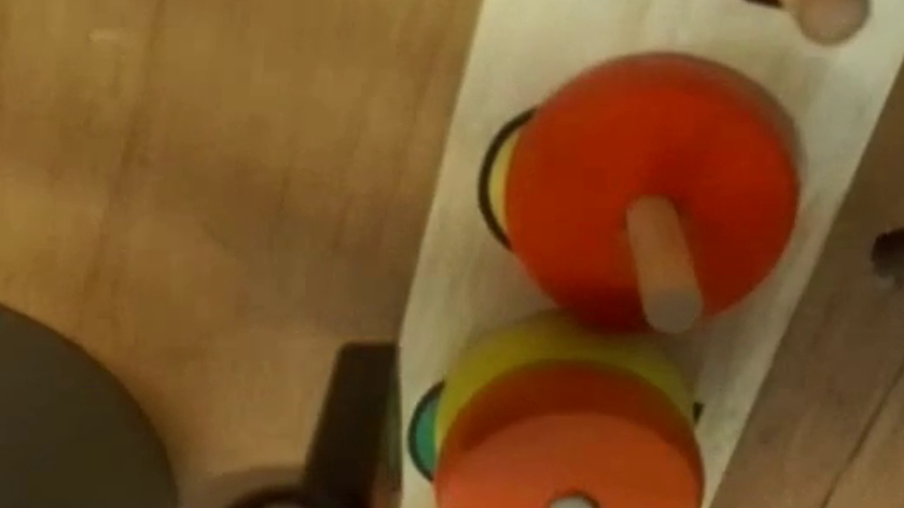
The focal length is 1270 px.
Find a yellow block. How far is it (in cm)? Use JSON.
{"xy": [526, 340], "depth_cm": 17.9}
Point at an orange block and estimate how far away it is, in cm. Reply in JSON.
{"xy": [559, 441], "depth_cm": 16.7}
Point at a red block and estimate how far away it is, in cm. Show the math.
Pixel: (613, 156)
Edge pixels: (502, 209), (796, 168)
Size in the image = √((796 - 502)² + (209 - 168)²) = 297 px
True size ≈ 3.8 cm
Depth = focal length × true size / size in the image = 1270 × 3.8 / 297 = 16.2 cm
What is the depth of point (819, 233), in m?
0.186
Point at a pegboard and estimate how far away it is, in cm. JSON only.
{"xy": [587, 2], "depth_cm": 16.8}
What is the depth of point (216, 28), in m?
0.170
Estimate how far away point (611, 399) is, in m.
0.167
